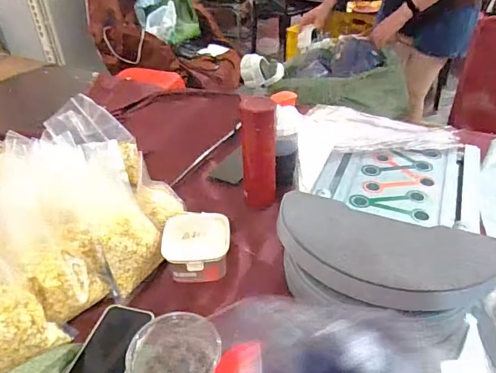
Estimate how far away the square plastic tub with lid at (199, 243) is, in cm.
73.2
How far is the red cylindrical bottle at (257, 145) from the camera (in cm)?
82.0
